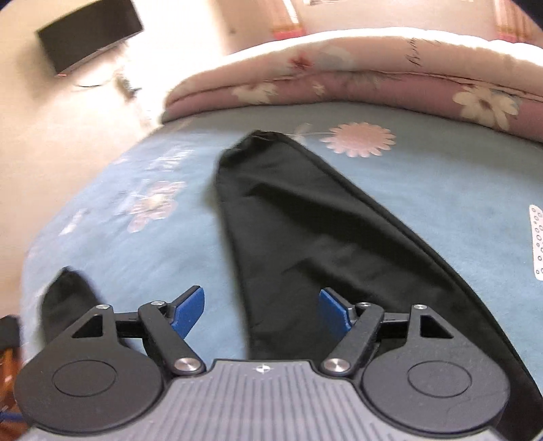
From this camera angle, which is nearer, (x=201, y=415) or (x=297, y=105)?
(x=201, y=415)

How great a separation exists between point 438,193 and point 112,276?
582 millimetres

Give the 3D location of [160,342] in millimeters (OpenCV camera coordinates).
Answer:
(-30, 33, 67)

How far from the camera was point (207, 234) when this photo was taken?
410mm

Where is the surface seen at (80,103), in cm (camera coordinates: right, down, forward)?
(-120.2, -86.3, 120.0)

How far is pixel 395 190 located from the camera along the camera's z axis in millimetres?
337

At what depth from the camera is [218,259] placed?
364 mm

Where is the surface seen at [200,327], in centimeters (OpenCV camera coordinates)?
(-7.7, 11.7, 29.6)

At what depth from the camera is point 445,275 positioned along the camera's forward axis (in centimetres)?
21.4

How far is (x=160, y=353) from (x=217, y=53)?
7.888ft

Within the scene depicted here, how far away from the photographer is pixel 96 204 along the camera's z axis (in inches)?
28.94

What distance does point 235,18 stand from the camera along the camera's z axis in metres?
1.749

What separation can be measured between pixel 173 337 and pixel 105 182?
1.018 metres

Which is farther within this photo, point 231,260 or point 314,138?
point 314,138

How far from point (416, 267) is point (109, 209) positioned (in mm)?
751

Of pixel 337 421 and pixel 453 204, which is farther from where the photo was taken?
pixel 453 204

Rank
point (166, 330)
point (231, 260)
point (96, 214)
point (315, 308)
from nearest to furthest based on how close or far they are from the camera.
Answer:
1. point (166, 330)
2. point (315, 308)
3. point (231, 260)
4. point (96, 214)

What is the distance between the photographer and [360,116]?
526 mm

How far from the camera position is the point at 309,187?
15.33 inches

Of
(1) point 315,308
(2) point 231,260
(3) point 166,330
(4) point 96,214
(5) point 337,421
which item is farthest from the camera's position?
(4) point 96,214

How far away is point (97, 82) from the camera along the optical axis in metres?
1.224

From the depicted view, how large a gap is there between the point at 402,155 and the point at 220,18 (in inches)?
91.19

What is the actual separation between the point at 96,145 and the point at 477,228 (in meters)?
1.933
